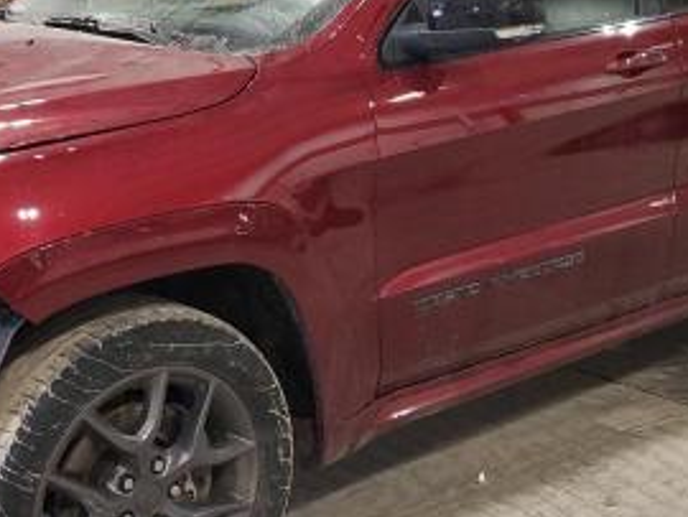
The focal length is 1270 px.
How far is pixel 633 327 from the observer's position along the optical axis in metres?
3.44

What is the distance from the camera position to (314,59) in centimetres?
261

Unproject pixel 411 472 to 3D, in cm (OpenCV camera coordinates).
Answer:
(18, 58, 346)

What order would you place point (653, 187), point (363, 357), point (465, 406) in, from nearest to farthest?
point (363, 357)
point (653, 187)
point (465, 406)

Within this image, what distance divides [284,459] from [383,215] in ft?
1.82

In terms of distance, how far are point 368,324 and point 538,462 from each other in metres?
1.04

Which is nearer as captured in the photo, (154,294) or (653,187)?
(154,294)

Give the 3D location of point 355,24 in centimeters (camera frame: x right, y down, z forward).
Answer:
(2, -49, 268)

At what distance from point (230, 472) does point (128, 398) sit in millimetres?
303

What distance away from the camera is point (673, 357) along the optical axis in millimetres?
4407

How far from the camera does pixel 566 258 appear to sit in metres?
3.12

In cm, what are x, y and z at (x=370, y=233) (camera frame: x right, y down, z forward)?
(5, -5, 268)

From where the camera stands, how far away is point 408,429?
3.74m

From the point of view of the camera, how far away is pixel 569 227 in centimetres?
312

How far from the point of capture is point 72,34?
9.47ft

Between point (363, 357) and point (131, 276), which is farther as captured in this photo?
point (363, 357)

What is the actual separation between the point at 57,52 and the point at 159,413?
0.83 meters

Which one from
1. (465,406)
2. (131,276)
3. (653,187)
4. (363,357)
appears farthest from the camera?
(465,406)

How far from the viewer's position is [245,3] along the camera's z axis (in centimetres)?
285

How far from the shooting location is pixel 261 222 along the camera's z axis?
2450 millimetres

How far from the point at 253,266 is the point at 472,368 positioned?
0.77m

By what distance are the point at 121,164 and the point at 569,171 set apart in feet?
4.08

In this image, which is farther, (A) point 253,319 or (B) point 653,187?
(B) point 653,187
